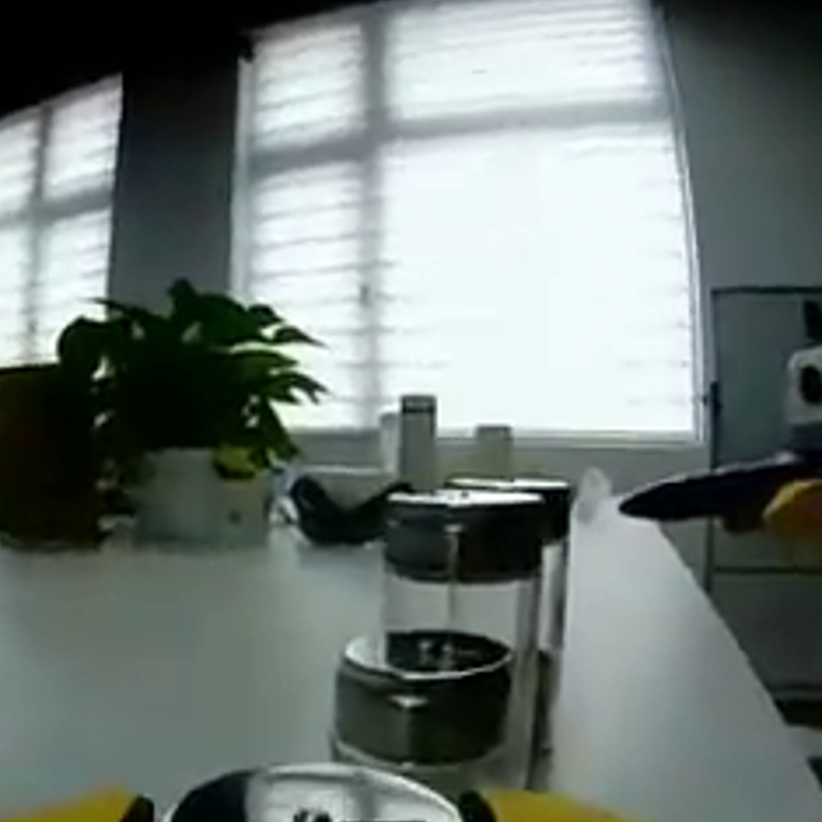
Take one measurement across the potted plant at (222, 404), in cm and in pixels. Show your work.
Actual size ≈ 31.4 cm
Edge pixels: (98, 452), (304, 374)
Size in the image = √((304 - 98)² + (452 - 374)²) = 220 px
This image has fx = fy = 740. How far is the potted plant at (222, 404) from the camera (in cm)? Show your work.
Distance from the camera = focal length · actual size / size in the image = 740 · 31.4 / 220 = 105.6 cm
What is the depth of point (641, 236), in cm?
223.4
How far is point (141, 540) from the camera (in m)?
1.036
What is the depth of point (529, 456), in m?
2.407
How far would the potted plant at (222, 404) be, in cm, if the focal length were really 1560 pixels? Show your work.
Distance from the camera = focal length · actual size / size in the image = 1560 · 31.4 / 220 = 222.7 cm
